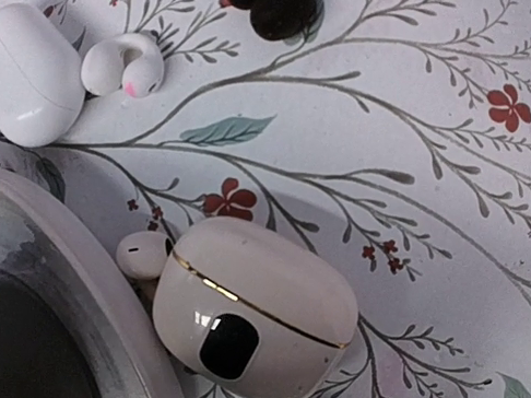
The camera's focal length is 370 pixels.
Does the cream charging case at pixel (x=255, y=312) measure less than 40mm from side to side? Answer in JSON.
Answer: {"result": false}
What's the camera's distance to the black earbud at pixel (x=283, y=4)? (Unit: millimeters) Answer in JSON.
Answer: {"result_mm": 87}
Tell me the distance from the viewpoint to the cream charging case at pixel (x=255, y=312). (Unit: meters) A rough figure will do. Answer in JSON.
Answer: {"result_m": 0.09}
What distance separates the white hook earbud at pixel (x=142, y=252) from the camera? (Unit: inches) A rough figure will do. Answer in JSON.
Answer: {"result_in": 4}
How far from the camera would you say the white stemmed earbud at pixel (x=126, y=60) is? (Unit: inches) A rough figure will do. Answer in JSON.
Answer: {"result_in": 4}
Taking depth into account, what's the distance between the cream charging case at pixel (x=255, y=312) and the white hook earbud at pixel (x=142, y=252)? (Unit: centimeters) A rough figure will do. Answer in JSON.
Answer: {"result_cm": 4}
